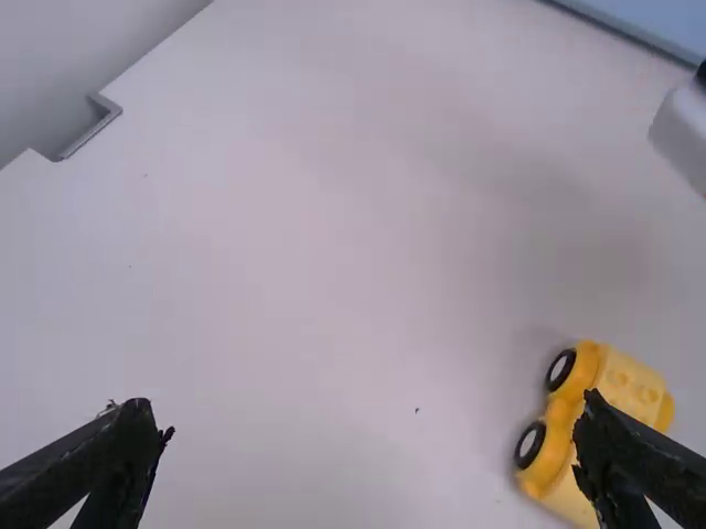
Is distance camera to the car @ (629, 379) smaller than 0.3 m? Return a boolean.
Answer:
True
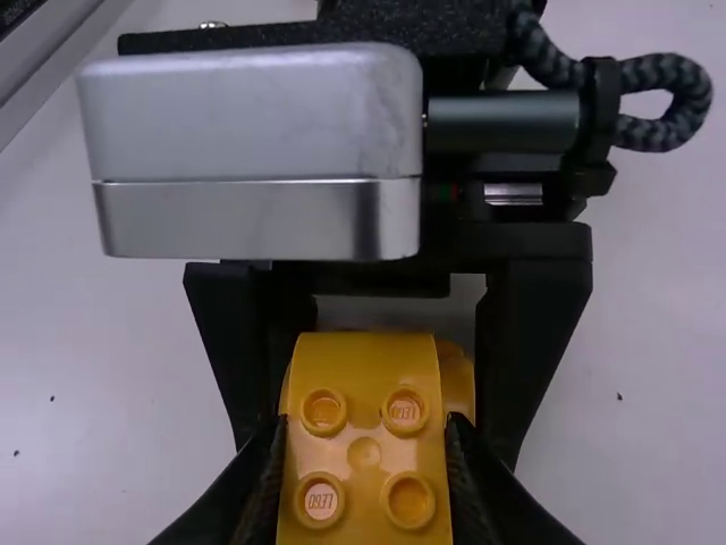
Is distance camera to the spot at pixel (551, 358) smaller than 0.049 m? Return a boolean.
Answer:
False
